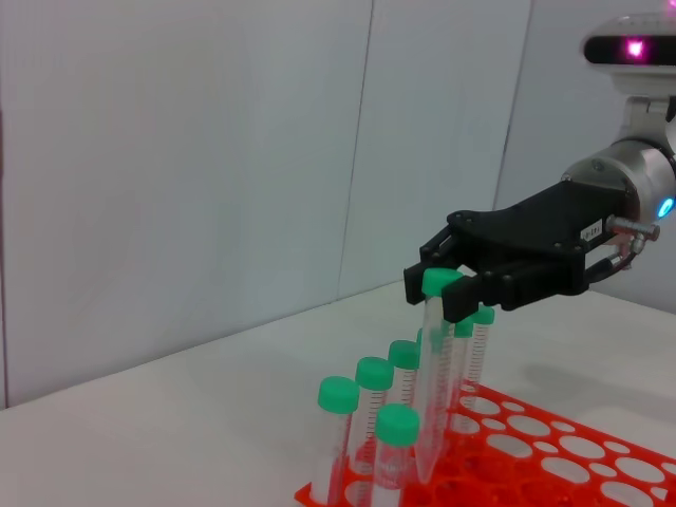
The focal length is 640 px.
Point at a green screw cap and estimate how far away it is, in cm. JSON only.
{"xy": [397, 421], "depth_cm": 30.4}
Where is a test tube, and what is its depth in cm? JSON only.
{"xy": [339, 391], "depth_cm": 32.4}
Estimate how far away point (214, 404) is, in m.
0.524
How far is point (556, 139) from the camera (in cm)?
96.4
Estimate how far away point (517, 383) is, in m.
0.626
